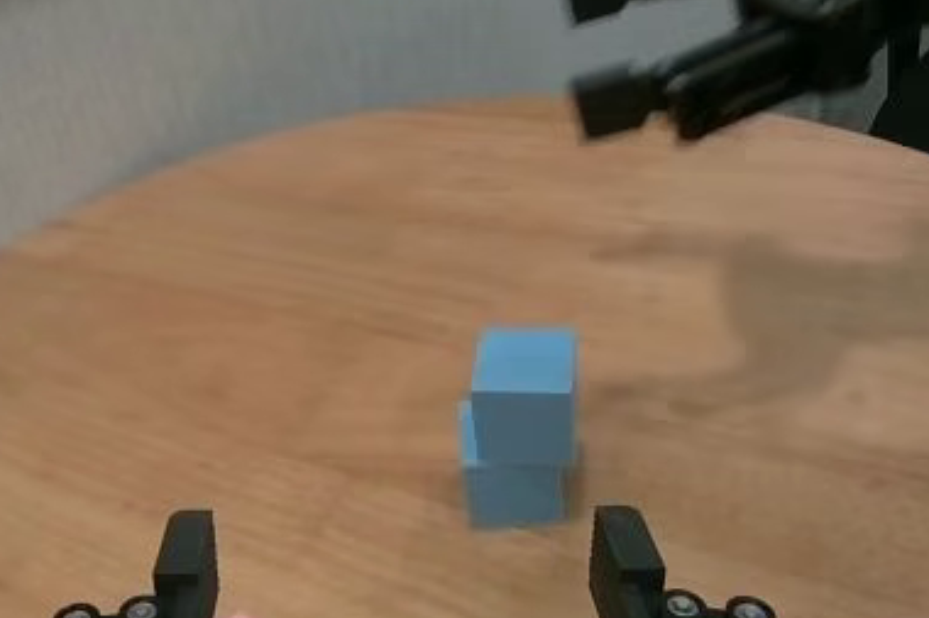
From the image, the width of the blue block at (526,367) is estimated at 3 centimetres.
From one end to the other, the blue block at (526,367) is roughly 4 centimetres.
